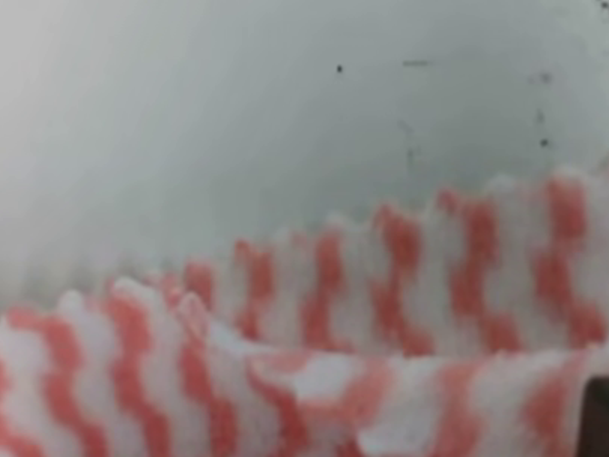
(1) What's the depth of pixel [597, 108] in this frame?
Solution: Approximately 16.7 cm
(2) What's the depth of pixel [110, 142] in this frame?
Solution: Approximately 20.7 cm
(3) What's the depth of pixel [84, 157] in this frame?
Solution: Approximately 20.8 cm
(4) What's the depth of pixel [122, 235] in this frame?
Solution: Approximately 19.9 cm
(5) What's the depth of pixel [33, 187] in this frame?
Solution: Approximately 21.2 cm
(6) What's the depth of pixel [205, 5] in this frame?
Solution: Approximately 20.6 cm
